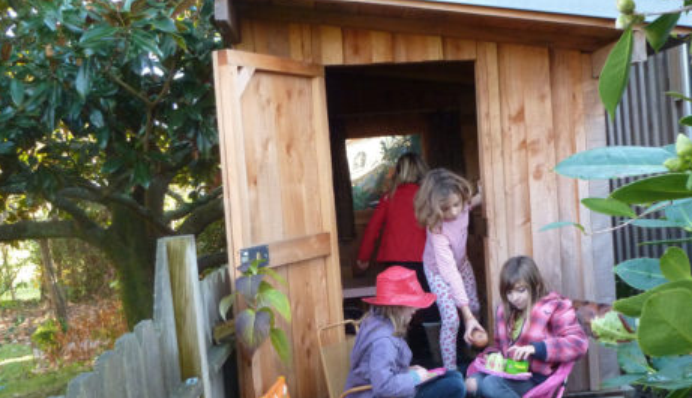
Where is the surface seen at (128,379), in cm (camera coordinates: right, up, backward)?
(-61, -51, -223)

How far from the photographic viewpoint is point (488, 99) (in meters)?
4.63

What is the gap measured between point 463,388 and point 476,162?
16.6 ft

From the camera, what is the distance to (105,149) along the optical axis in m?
5.57

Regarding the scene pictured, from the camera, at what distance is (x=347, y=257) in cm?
885

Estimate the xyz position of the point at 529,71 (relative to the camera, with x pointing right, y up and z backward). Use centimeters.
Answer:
(110, 77, -461)

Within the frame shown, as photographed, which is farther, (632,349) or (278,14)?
(278,14)

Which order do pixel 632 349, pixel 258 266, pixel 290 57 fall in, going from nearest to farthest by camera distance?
pixel 632 349 → pixel 258 266 → pixel 290 57

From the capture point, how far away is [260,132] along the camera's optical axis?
406 centimetres

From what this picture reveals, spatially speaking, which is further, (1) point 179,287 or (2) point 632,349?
(1) point 179,287

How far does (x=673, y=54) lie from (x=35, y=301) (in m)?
11.7

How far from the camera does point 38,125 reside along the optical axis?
496 cm

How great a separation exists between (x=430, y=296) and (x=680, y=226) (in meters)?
3.07

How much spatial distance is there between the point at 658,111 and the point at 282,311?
4.10 m

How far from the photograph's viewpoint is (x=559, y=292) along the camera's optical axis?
4.61 m

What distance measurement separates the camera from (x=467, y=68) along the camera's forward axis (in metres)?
7.59

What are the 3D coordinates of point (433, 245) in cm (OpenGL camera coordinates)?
(54, -29, -477)

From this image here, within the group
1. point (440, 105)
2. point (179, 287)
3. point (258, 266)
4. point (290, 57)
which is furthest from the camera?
point (440, 105)

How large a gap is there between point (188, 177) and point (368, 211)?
2184mm

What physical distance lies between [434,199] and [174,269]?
2.13 meters

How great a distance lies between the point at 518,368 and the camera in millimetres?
4004

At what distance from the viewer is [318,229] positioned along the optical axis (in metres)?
4.61
